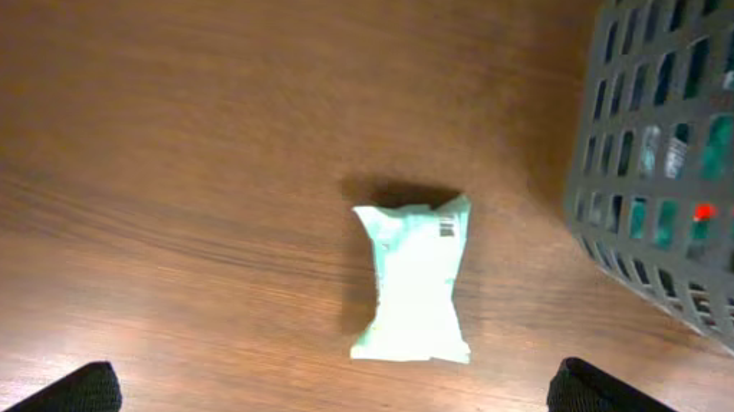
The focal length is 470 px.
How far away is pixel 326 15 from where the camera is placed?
0.339m

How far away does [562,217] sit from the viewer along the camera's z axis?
36.2cm

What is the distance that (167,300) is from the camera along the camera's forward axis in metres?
0.349

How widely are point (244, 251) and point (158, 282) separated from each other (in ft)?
0.233

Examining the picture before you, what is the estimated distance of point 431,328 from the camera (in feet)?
1.082

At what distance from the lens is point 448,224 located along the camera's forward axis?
33.2cm

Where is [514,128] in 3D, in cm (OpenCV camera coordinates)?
(10.9, -5.7, 35.4)

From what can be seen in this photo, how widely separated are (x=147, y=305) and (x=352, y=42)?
252mm

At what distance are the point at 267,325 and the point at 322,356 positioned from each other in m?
0.049

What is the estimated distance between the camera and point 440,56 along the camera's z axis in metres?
0.347

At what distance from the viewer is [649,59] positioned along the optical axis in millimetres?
245

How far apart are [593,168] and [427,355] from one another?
0.553ft

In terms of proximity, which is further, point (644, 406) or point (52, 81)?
point (52, 81)

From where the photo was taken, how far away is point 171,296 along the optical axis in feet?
1.146

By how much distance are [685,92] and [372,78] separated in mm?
195

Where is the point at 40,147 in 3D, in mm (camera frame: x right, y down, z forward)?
(-243, -44, 334)

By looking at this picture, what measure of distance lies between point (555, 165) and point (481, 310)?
0.123m

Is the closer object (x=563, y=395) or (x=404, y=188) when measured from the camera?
(x=563, y=395)

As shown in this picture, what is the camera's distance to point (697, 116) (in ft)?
0.660

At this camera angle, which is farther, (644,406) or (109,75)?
(109,75)

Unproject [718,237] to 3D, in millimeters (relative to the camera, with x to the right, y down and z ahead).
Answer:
(131, 12, 178)
